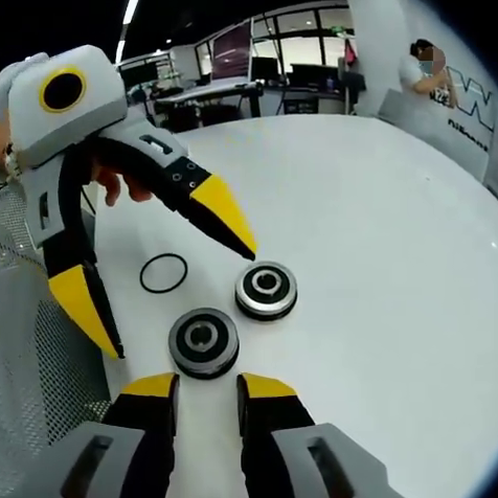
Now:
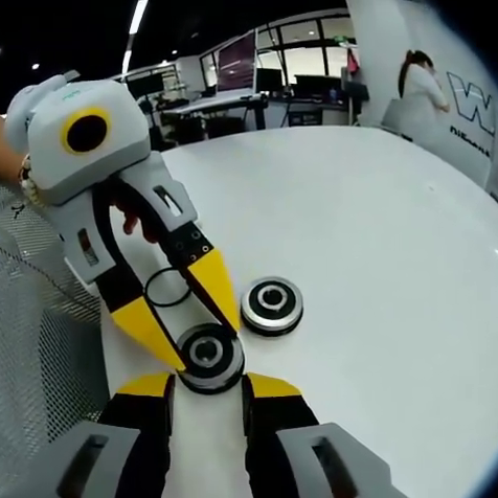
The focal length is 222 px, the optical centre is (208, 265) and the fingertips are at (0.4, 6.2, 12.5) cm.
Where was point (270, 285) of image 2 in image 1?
[264, 269]
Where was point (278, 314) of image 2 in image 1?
[272, 298]
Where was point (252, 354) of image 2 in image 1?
[247, 339]
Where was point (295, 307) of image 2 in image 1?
[289, 291]
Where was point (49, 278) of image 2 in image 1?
[44, 269]
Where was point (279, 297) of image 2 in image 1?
[273, 282]
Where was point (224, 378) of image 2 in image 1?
[218, 363]
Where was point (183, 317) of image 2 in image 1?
[178, 303]
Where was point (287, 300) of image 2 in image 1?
[281, 285]
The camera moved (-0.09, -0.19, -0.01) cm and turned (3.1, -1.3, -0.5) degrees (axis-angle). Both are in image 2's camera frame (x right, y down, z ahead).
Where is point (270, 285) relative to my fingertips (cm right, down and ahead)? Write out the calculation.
Same point in image 1: (264, 269)
Lens distortion: small
With the camera's turn undone = (264, 269) rotated by (-3.1, 1.3, 0.5) degrees = (269, 282)
Parallax in y = 282 - 285 = -3 px, too small to triangulate
Depth ≈ 14.6 cm
Right of the camera = (x - centre x) × depth / focal length = (270 - 208) × 14.6 / 222 = 4.1 cm
Down from the camera = (y - centre y) × depth / focal length = (285 - 265) × 14.6 / 222 = 1.3 cm
From the fingertips = (right, down, depth) - fingertips = (4.1, 1.3, 14.6) - (0.4, 6.2, 12.5) = (3.7, -4.9, 2.1) cm
Would closing now pinch that exact spot? no
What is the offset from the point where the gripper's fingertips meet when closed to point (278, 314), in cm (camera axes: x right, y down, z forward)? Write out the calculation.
Same point in image 1: (272, 298)
Lens distortion: small
With the camera's turn undone = (272, 298) rotated by (-3.1, 1.3, 0.5) degrees = (278, 311)
Parallax in y = 311 - 314 = -3 px, too small to triangulate
Depth ≈ 13.1 cm
Right of the camera ≈ 4.4 cm
Down from the camera ≈ 3.0 cm
From the fingertips = (right, down, depth) - fingertips = (4.4, 3.0, 13.1) - (0.4, 6.2, 12.5) = (4.0, -3.2, 0.6) cm
Would closing now pinch that exact spot? no
